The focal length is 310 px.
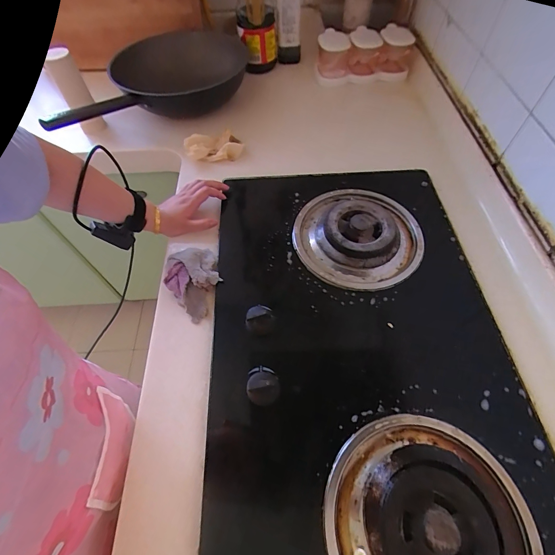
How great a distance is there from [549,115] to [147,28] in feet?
3.098

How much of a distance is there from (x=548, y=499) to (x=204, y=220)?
0.599 meters

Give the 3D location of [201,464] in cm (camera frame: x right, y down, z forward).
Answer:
(-9.3, 23.0, 38.4)

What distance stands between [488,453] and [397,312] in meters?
0.200

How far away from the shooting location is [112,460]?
378 mm

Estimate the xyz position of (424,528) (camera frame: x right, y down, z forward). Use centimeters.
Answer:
(15.2, 26.1, 32.4)

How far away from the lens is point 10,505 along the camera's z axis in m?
0.227

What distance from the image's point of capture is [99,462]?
0.354 metres

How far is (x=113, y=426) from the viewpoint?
0.397m

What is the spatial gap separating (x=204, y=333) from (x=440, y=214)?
493mm

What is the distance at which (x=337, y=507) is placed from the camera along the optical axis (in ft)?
1.161

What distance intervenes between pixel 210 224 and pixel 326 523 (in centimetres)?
46.1

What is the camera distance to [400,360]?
17.32 inches

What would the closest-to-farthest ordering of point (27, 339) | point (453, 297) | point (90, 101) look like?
point (27, 339), point (453, 297), point (90, 101)

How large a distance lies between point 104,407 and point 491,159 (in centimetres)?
79.4

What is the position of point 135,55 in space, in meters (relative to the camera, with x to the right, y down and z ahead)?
(-0.391, -0.613, 0.862)

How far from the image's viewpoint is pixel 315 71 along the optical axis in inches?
33.29

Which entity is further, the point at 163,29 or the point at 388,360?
the point at 163,29

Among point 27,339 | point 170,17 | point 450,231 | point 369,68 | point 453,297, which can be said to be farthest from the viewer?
point 369,68

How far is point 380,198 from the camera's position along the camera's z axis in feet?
2.033

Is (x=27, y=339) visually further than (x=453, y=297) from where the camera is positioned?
No

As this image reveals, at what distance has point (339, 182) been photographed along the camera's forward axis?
643 millimetres

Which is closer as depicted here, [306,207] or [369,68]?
[306,207]
